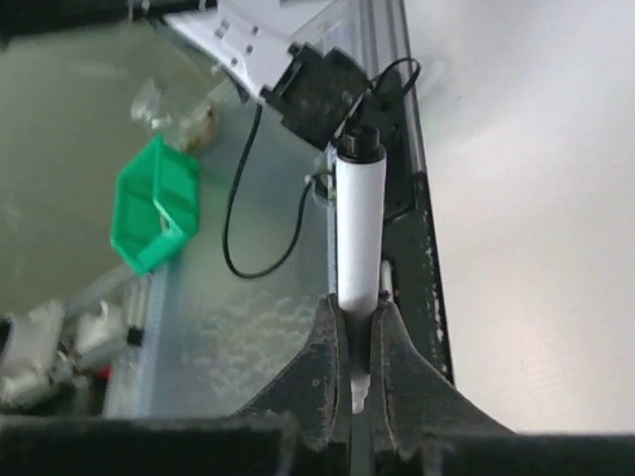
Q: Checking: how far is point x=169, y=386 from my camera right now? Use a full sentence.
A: Point x=169, y=386 appears at a camera distance of 743mm.
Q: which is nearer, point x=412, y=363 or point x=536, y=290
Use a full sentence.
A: Between point x=412, y=363 and point x=536, y=290, the lens is nearest to point x=412, y=363.
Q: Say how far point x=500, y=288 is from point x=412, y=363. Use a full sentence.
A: Going straight from point x=500, y=288 to point x=412, y=363 covers 376mm.
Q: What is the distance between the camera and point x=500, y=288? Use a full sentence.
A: Point x=500, y=288 is at a depth of 448mm.
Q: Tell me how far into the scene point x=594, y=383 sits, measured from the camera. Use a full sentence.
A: From the viewpoint of this photo, point x=594, y=383 is 367mm away.
